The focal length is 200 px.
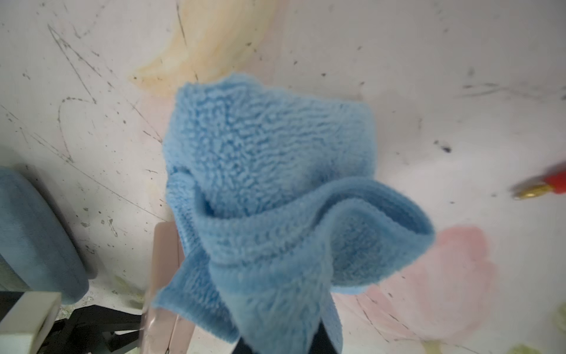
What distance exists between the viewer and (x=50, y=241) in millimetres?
207

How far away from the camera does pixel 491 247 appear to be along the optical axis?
0.379 ft

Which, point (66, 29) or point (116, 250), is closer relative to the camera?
point (66, 29)

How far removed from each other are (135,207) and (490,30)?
0.258 m

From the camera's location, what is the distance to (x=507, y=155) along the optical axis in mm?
97

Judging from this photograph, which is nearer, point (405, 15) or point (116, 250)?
point (405, 15)

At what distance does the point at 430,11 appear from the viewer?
8.5 centimetres

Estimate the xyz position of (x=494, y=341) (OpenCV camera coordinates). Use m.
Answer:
(0.150, 0.109, 0.139)

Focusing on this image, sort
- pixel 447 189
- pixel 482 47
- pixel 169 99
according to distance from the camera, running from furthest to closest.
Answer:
pixel 169 99 > pixel 447 189 > pixel 482 47

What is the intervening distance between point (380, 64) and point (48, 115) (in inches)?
10.07

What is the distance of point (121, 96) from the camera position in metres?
0.142

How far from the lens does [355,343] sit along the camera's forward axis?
0.578ft

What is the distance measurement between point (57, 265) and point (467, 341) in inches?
15.10

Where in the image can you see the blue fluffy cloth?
[269, 199]

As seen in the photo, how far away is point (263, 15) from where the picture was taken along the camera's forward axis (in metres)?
0.101

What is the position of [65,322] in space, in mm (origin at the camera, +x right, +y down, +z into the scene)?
(-221, 142, 204)

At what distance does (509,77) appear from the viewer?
8.6 centimetres

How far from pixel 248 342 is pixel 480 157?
0.432 feet
